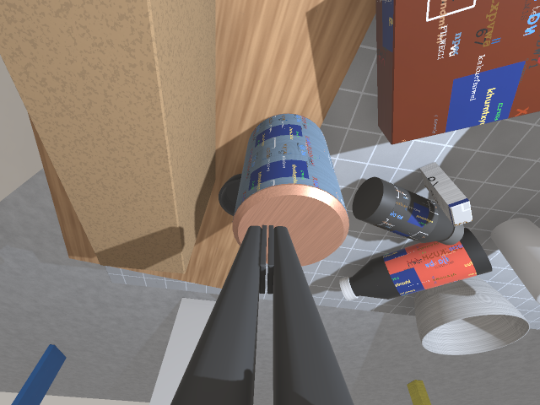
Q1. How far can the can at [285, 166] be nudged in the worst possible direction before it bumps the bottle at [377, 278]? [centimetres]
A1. Approximately 15 cm.

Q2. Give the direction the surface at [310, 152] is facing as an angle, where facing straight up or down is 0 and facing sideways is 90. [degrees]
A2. Approximately 90 deg.

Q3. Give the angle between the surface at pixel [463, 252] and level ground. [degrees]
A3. Approximately 59 deg.

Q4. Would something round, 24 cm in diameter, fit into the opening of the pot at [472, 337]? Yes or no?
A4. No.

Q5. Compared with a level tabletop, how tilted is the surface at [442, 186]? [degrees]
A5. Approximately 90 deg.

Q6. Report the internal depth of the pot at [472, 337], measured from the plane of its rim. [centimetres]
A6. Approximately 6 cm.

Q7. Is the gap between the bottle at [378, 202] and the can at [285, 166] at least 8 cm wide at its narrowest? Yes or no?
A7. No.

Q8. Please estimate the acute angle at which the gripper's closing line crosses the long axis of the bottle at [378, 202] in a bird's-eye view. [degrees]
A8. Approximately 23 deg.

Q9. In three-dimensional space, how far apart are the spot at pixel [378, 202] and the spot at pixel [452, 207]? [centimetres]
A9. Approximately 6 cm.

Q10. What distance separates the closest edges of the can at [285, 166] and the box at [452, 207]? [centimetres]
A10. Approximately 10 cm.

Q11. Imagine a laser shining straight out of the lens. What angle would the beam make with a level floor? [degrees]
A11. Approximately 50 deg.

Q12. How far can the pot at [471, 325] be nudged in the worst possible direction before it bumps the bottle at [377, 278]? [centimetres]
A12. Approximately 5 cm.

